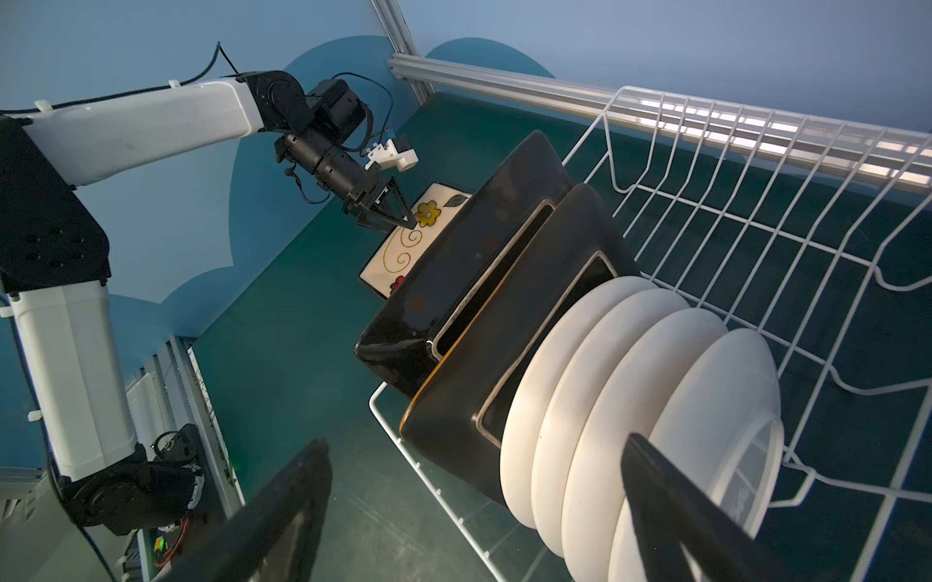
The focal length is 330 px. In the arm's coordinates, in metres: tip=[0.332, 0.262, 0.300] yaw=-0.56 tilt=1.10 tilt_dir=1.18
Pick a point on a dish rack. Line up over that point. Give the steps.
Dish rack: at (768, 233)
Spot straight below the gripper: (535, 487)
Error right in the image ≈ 0.264 m
Error up in the image ≈ 0.227 m
Image right, in the arm's axes = (cos(yaw), sin(yaw)) = (cos(-0.56), sin(-0.56)) = (0.847, -0.531)
Image up, in the arm's axes = (-sin(yaw), cos(yaw)) = (0.531, 0.847)
Move = error right × image right + error up × image up = 0.264 × (0.847, -0.531) + 0.227 × (0.531, 0.847) = (0.344, 0.052) m
Target = tip + move = (0.332, 0.262) + (0.344, 0.052) = (0.676, 0.314) m
Length of the move = √(0.344² + 0.052²) = 0.348 m
Lined up to begin with (within 0.02 m)? 0.348 ≥ 0.02, so no
